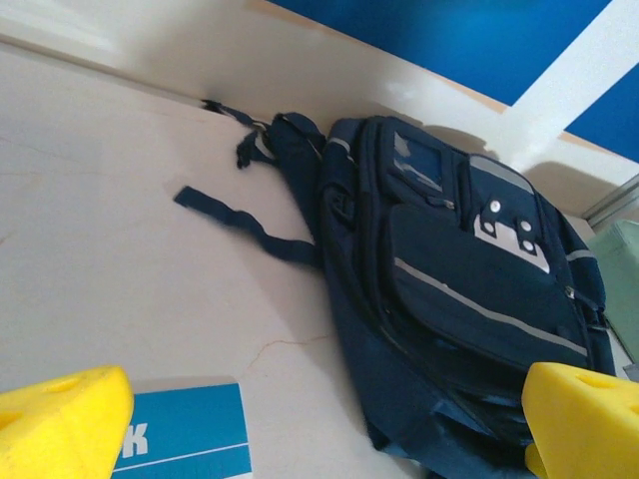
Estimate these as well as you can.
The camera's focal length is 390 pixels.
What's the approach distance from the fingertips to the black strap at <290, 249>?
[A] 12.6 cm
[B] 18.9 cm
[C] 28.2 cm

[C] 28.2 cm

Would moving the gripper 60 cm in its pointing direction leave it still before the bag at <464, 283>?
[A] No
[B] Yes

[A] No

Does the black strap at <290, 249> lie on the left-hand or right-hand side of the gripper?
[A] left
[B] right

[A] left

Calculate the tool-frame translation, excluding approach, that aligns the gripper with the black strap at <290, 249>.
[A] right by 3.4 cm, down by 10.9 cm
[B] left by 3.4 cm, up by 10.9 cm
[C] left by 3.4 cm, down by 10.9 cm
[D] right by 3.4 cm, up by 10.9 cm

[C] left by 3.4 cm, down by 10.9 cm

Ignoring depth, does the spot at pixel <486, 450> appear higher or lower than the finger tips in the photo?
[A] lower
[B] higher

[A] lower

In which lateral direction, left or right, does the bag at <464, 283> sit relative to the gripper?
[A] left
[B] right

[B] right

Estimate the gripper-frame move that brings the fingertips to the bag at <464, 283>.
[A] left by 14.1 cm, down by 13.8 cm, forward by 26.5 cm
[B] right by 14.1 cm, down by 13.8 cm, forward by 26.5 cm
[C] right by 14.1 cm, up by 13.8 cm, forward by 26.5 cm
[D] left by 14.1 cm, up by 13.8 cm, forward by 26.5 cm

[B] right by 14.1 cm, down by 13.8 cm, forward by 26.5 cm

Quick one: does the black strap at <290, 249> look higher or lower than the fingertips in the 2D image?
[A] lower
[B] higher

[B] higher

